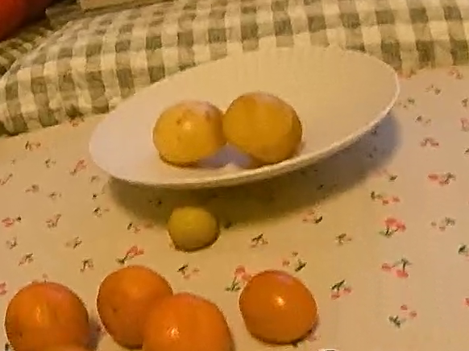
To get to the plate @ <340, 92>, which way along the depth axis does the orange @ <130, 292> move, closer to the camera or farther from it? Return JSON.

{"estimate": "farther"}

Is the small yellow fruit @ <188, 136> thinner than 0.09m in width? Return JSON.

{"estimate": true}

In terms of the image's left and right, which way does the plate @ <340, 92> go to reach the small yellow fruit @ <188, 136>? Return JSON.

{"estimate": "left"}

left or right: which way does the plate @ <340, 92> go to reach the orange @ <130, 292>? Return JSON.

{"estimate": "left"}

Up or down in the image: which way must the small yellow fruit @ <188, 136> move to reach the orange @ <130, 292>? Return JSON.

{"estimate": "down"}

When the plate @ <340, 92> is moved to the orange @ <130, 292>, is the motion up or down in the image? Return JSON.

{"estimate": "down"}

